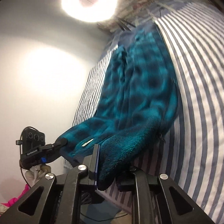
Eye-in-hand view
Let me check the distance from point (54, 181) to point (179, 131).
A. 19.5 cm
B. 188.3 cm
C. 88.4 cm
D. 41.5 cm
A. 19.5 cm
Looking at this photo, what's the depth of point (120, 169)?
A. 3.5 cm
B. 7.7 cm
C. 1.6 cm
B. 7.7 cm
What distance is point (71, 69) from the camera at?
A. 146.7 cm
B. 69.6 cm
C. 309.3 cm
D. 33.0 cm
B. 69.6 cm
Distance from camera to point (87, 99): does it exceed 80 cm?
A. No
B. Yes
A. No
